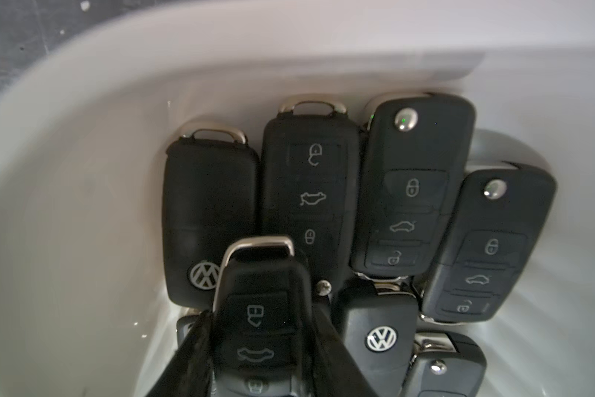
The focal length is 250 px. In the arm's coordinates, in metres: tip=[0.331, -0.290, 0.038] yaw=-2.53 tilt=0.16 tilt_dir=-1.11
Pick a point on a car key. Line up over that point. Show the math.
Car key: at (262, 334)
Going straight down, the gripper lands at: (261, 325)
Error right in the picture ≈ 0.000 m
Error up in the picture ≈ 0.015 m, after correcting for the viewing angle (in raw pixels, the point is below the landing spot)
Picture right, in the arm's axes = (cos(yaw), sin(yaw)) = (cos(-2.53), sin(-2.53)) = (-0.819, -0.574)
Picture up, in the arm's axes = (-sin(yaw), cos(yaw)) = (0.574, -0.819)
Move = error right * picture right + error up * picture up = 0.000 * (-0.819, -0.574) + 0.015 * (0.574, -0.819) = (0.009, -0.012) m
Target = tip + move = (0.331, -0.290) + (0.009, -0.012) = (0.340, -0.302) m
Length of the move = sqrt(0.009^2 + (-0.012)^2) = 0.015 m
Lined up already (within 0.02 m)? 0.015 < 0.02, so yes
